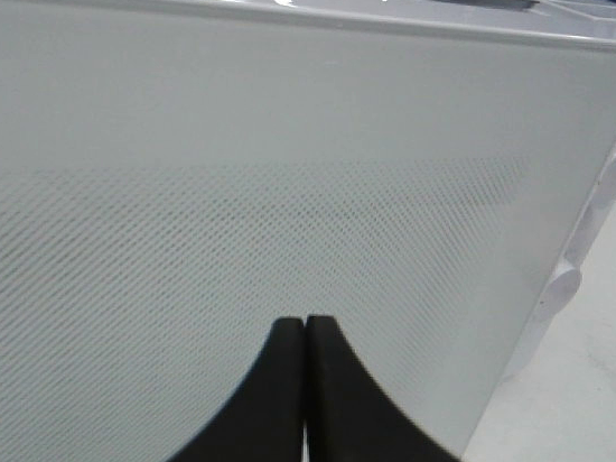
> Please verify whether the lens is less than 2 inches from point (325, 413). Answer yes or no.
No.
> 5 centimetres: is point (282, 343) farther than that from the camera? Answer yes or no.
Yes.
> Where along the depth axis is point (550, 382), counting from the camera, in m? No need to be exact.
About 0.38 metres.
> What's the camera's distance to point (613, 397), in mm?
Approximately 375 millimetres.
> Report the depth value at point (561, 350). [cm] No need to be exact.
Close to 41 centimetres.
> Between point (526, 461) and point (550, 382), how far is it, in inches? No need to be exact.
3 inches or so.
